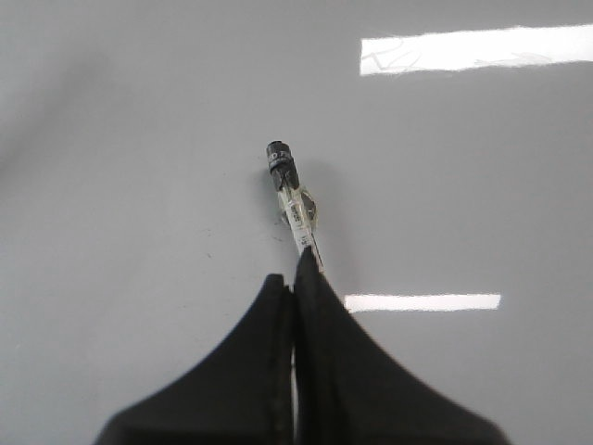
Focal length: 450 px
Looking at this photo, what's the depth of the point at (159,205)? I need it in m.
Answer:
Roughly 0.382 meters
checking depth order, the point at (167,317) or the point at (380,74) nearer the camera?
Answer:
The point at (167,317)
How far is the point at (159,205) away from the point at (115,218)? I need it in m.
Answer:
Roughly 0.038 meters
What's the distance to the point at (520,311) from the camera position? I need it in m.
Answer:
Roughly 0.351 meters
